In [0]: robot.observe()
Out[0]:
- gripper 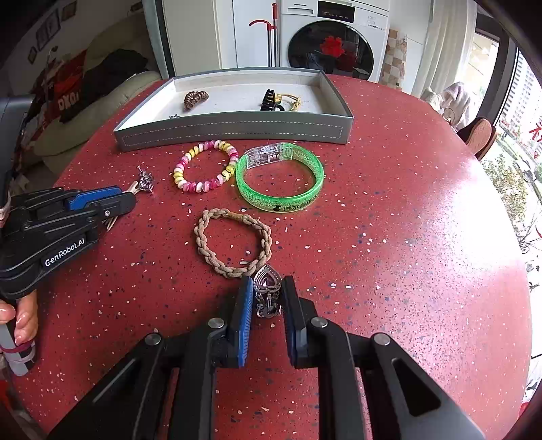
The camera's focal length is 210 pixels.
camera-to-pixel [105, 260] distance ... 141 millimeters
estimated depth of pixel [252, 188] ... 176 millimeters
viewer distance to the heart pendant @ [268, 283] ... 127 millimeters
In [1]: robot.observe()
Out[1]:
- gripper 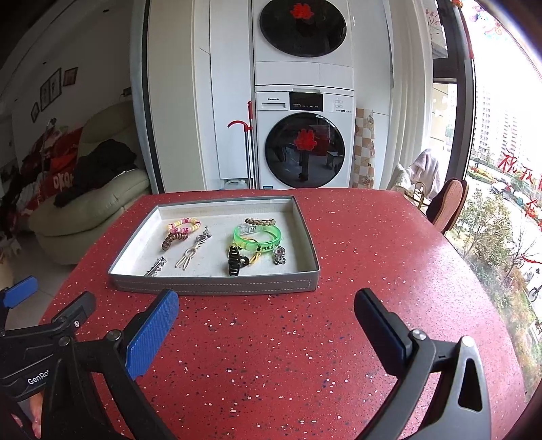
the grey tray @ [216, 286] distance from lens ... 240 millimeters
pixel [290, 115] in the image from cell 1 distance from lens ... 1075 millimeters
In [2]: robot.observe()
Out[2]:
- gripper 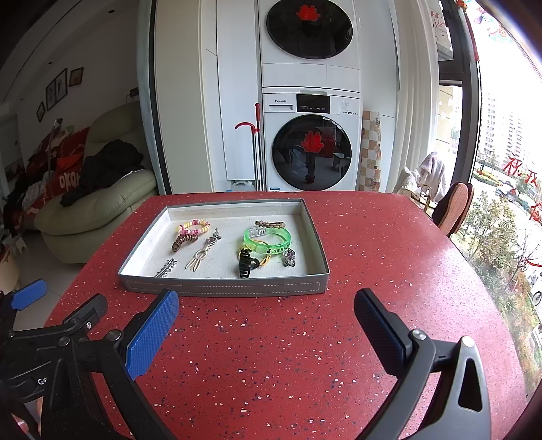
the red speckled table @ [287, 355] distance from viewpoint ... 189 millimeters
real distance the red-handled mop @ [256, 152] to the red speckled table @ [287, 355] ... 1019 millimeters
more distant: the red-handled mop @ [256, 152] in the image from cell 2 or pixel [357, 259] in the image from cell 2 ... the red-handled mop @ [256, 152] in the image from cell 2
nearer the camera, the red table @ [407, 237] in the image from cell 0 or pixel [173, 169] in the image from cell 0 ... the red table @ [407, 237] in the image from cell 0
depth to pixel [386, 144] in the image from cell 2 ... 1231 millimeters
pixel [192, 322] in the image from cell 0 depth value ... 119 millimeters
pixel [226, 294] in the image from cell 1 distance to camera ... 251 millimeters
